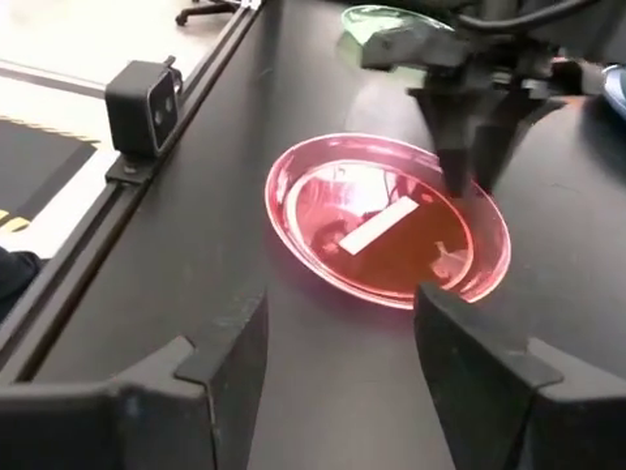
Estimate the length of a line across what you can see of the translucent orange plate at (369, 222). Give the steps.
Actual span ≈ 16.0 cm
Edges: (267, 182), (507, 262)
Span in pixels = √((507 − 267)² + (262 − 182)²) = 253 px
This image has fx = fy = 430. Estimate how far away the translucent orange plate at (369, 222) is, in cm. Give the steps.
Distance from the camera = focal length × actual span / span in pixels = 430 × 16.0 / 253 = 27.2 cm
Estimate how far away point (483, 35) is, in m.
0.249
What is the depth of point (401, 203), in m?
0.304
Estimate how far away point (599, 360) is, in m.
0.236
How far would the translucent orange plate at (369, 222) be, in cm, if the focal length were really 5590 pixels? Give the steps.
Distance from the camera = focal length × actual span / span in pixels = 5590 × 16.0 / 253 = 353.5 cm
